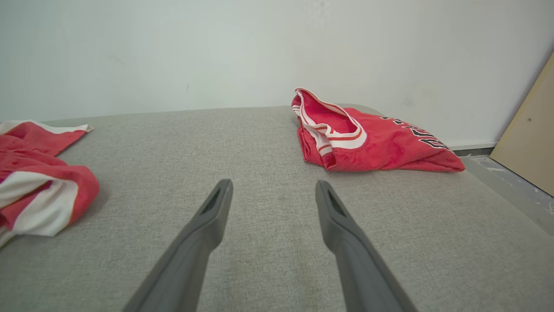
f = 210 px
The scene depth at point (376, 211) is 0.209 metres.
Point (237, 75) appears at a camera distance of 0.571 metres.
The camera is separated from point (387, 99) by 0.693 metres.
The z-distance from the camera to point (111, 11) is 0.458 metres.
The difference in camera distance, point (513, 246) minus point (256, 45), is -0.349 metres.
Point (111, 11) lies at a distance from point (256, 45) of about 0.329 metres.
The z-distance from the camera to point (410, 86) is 0.685 metres.
